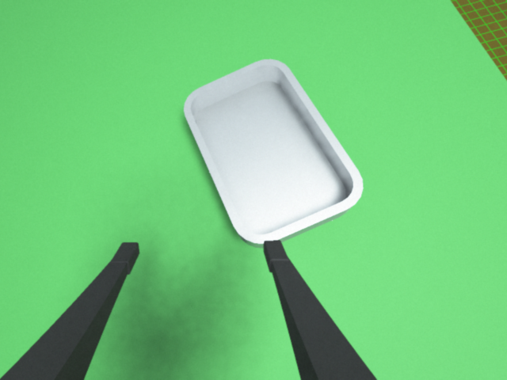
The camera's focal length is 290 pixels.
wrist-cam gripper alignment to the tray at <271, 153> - 6.1 cm to the right, then 2.8 cm up.
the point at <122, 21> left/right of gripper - Left.
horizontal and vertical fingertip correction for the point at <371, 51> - 16.6 cm to the right, then 12.2 cm up.
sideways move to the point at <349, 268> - 11.6 cm to the right.
